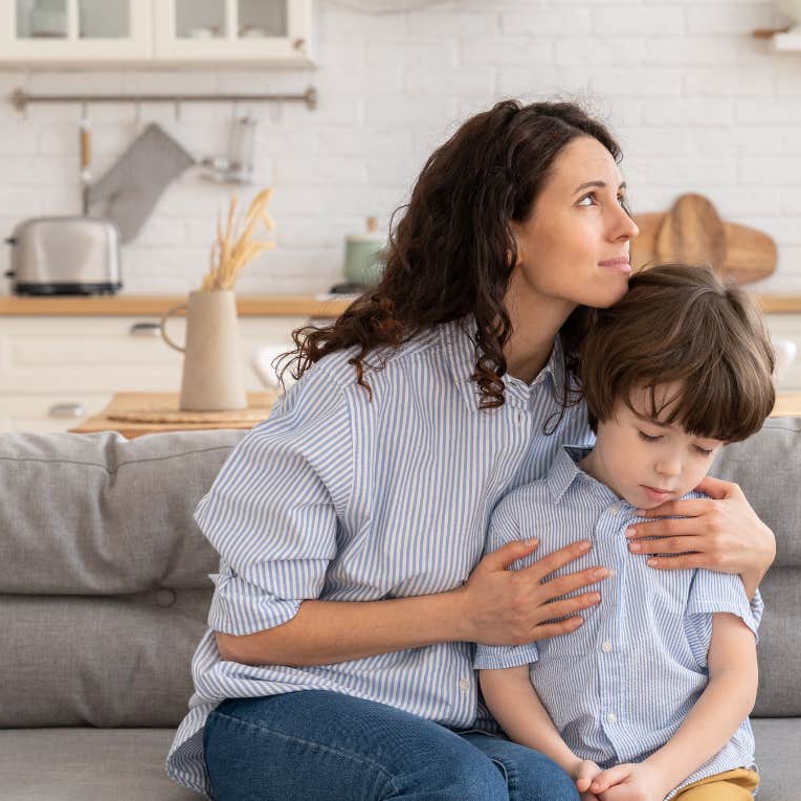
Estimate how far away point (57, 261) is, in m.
4.434
